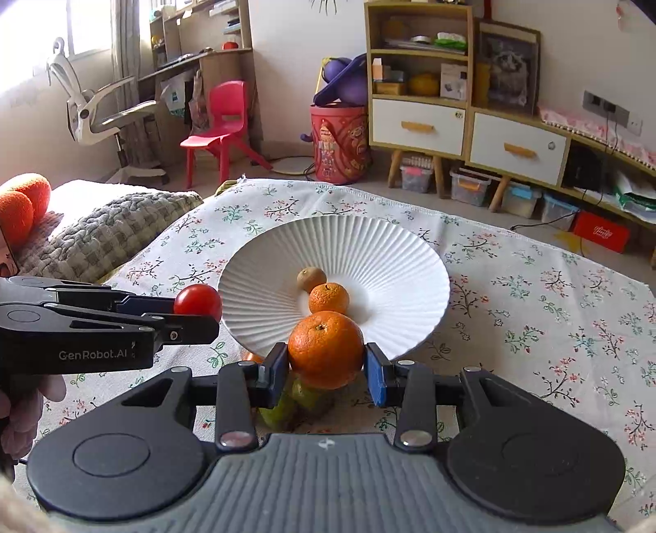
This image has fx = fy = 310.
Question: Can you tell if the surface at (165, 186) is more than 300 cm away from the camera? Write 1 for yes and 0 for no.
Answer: 0

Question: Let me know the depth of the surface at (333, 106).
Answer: approx. 118 cm

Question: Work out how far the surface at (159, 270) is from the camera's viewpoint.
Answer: approx. 35 cm

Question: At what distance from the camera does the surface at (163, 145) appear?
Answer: approx. 168 cm

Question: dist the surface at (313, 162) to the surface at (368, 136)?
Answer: approx. 36 cm

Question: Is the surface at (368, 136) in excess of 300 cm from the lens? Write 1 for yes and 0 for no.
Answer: 0

